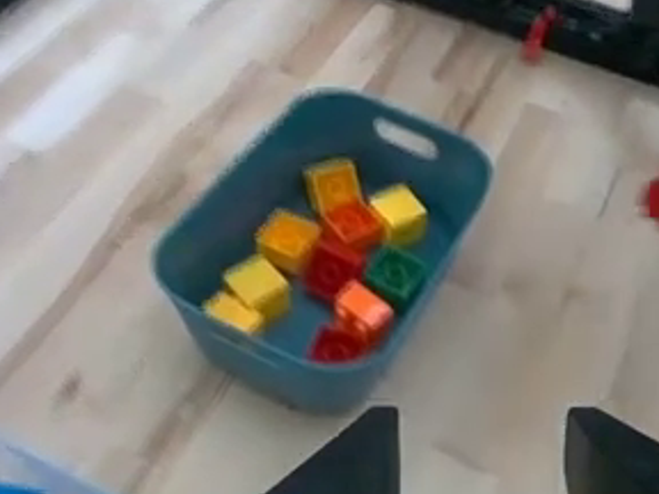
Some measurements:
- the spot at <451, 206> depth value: 51.6 centimetres
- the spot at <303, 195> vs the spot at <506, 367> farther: the spot at <303, 195>
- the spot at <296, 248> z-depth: 50.5 centimetres
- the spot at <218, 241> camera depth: 48.6 centimetres
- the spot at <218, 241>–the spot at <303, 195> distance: 8.9 centimetres
